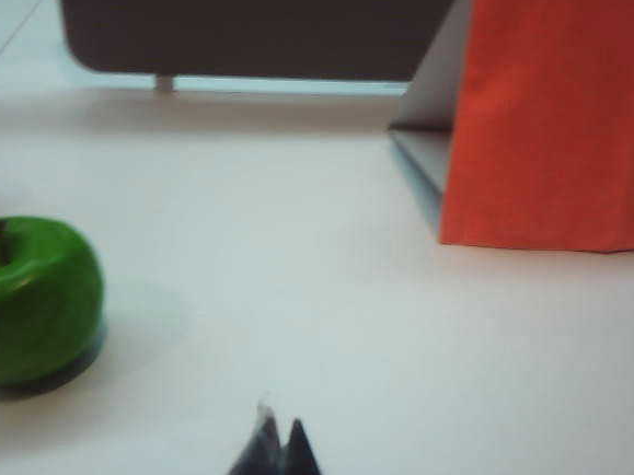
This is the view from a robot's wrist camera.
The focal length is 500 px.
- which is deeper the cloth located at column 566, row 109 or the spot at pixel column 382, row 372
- the cloth located at column 566, row 109
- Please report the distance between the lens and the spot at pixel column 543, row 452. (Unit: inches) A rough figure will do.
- ~10 in
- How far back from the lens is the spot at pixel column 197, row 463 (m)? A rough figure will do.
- ~0.23 m
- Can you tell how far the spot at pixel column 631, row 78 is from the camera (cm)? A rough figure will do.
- ~38 cm
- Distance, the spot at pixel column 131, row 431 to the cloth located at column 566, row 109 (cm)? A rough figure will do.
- ~36 cm
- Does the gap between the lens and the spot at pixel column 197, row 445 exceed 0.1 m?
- yes
